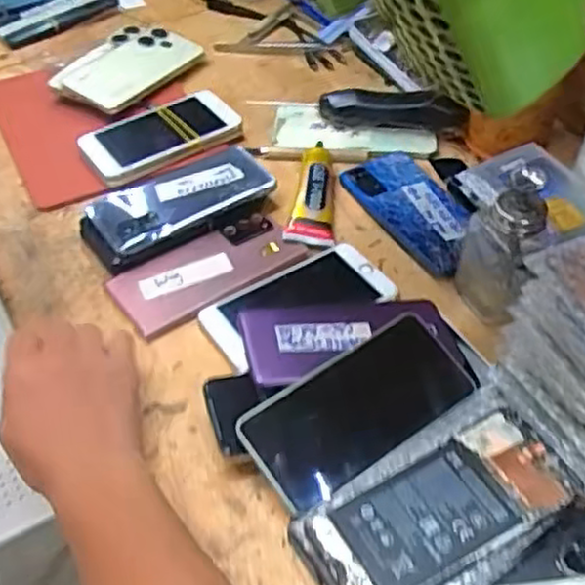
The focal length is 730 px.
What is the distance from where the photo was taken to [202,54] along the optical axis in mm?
827

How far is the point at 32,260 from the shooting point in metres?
0.619

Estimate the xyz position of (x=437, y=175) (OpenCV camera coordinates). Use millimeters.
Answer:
(138, -112, 718)

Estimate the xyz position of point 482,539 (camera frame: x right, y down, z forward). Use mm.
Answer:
(111, 144, 426)

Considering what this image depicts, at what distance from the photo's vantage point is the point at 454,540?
16.79 inches

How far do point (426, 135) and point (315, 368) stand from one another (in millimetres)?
331

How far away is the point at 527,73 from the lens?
0.318m

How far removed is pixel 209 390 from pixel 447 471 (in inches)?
6.58

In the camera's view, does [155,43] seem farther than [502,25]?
Yes

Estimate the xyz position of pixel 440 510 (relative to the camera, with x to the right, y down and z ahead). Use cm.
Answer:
(8.8, 13.0, 43.6)

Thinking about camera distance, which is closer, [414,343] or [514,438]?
[514,438]

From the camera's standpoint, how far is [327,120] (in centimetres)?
75.1

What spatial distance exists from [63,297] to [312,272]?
0.205 meters

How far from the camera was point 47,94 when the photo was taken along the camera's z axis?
2.493 ft

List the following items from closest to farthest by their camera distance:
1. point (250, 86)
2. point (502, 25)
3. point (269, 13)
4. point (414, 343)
point (502, 25)
point (414, 343)
point (250, 86)
point (269, 13)

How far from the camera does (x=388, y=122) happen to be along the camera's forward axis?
0.737 metres

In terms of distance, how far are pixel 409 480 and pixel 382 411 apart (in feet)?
0.190

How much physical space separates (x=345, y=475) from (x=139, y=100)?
1.576 ft

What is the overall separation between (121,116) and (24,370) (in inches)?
14.34

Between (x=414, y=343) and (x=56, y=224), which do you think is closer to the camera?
(x=414, y=343)

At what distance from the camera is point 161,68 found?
80.5 cm

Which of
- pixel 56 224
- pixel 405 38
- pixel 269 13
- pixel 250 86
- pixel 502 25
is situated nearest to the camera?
pixel 502 25

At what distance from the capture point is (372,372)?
50.4 centimetres
